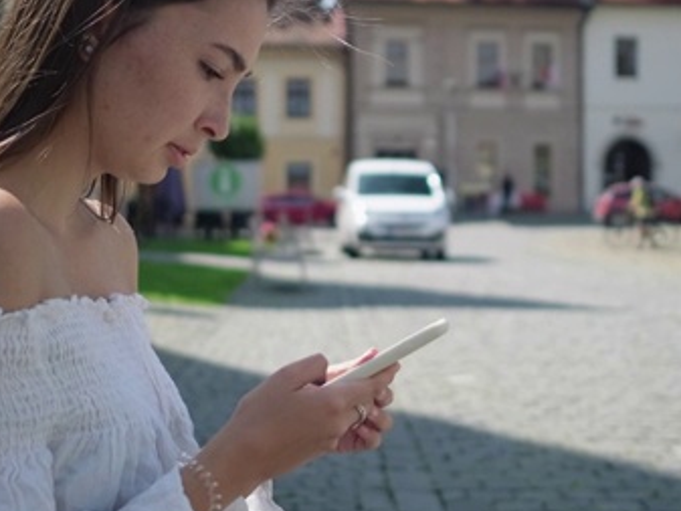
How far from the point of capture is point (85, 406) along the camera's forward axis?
74.5 inches

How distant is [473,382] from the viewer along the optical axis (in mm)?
8858

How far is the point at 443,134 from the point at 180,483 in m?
48.6

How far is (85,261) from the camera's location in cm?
209

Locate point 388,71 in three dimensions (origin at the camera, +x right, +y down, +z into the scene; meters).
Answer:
(1.66, -6.30, 49.22)

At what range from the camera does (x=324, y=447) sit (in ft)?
6.31

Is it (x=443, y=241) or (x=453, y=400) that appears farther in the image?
(x=443, y=241)

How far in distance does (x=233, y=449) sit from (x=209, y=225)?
34010 mm

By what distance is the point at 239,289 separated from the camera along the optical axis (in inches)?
671

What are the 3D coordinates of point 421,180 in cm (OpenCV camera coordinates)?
(152, -140, 2700)

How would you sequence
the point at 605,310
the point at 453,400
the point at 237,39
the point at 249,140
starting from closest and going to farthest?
1. the point at 237,39
2. the point at 453,400
3. the point at 605,310
4. the point at 249,140

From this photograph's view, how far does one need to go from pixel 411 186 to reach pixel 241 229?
11.0 metres

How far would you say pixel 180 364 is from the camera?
31.0 ft

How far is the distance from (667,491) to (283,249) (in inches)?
497

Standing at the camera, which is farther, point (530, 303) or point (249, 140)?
point (249, 140)

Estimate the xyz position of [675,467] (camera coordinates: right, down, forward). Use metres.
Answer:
(1.41, 0.89, 6.04)

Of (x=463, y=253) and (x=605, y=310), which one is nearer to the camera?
(x=605, y=310)

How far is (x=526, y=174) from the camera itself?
5041cm

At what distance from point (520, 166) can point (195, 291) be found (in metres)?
35.2

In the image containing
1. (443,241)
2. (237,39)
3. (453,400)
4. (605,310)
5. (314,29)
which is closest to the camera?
(237,39)

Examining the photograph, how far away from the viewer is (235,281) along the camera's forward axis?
18.5 metres

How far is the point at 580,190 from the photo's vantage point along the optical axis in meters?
50.5

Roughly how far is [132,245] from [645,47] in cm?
4982
